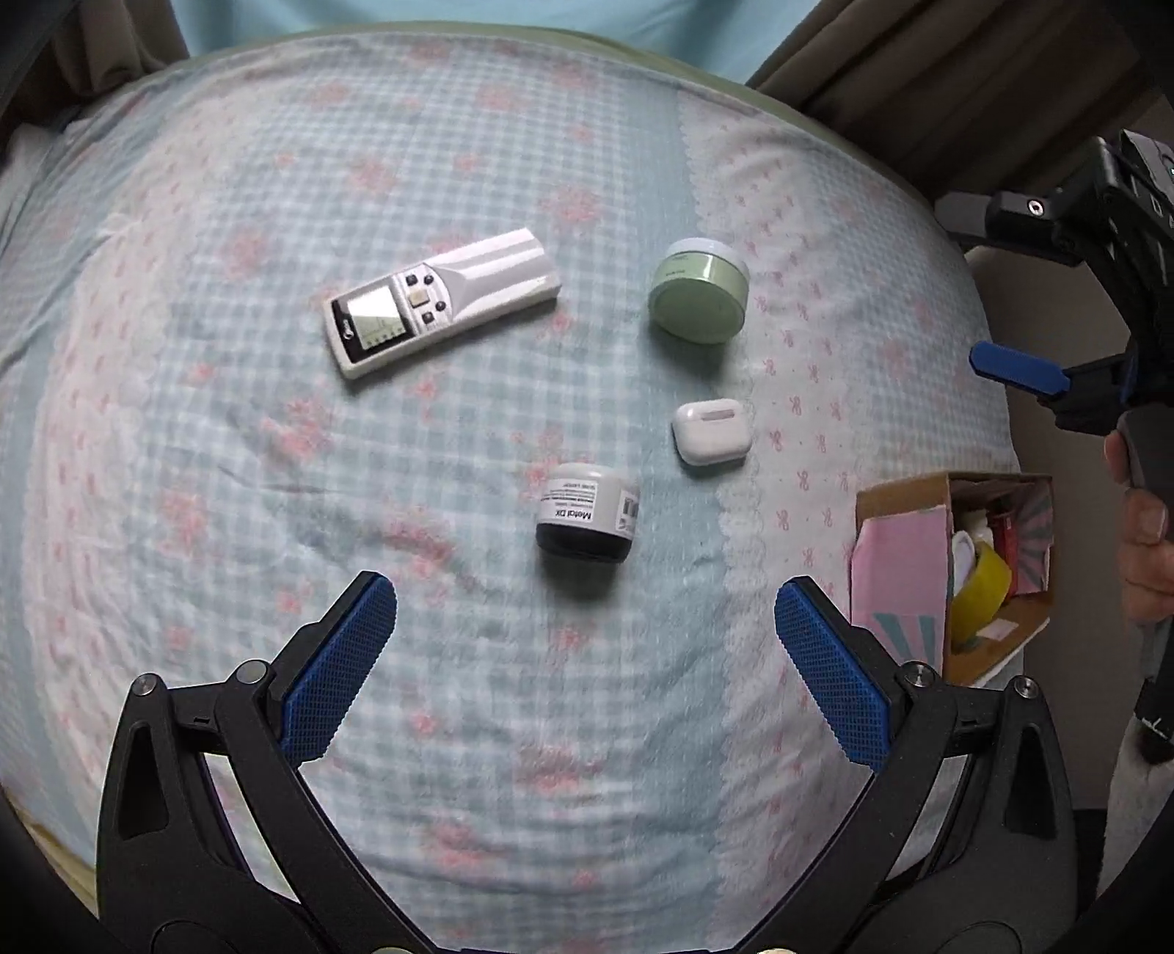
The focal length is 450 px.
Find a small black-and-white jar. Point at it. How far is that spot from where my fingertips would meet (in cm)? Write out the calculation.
Where the fingertips would meet: at (586, 566), depth ≈ 13.1 cm
Small black-and-white jar: at (585, 514), depth ≈ 22.9 cm
Forward = object depth − fingertip depth = 22.9 − 13.1 = 9.8 cm
Right of the fingertips ≈ -0.1 cm
Down from the fingertips ≈ -0.1 cm
Total distance = √(forward² + right² + down²) = √(9.8² + (-0.1)² + (-0.1)²) = 9.8 cm
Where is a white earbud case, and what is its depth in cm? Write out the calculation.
Location: (709, 432)
Edge pixels: (707, 401), (717, 464)
Apparent span = √((717 − 707)² + (464 − 401)²) = 64 px
Actual span ≈ 4.3 cm
Distance = focal length × actual span ÷ apparent span = 450 × 4.3 ÷ 64 = 30.2 cm
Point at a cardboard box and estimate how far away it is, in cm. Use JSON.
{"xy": [899, 557], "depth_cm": 27.9}
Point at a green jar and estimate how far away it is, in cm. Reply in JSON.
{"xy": [698, 290], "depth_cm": 27.6}
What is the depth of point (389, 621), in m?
0.107
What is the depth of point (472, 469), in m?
0.264
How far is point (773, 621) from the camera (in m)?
0.297
